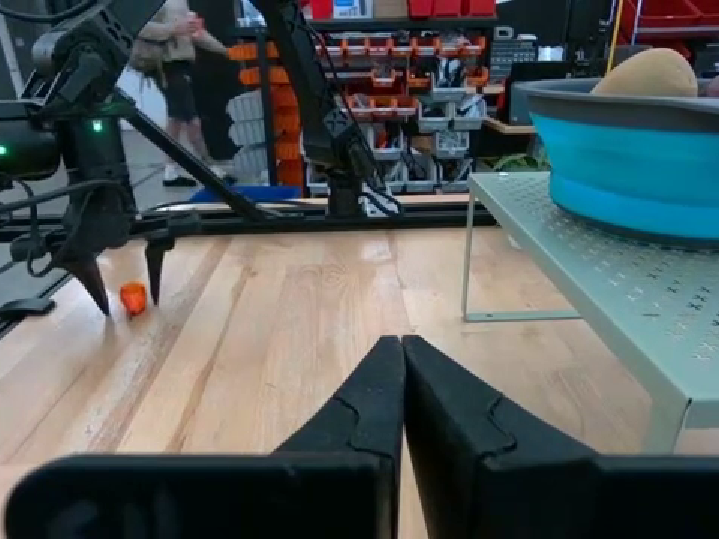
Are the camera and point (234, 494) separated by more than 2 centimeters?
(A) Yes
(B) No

A

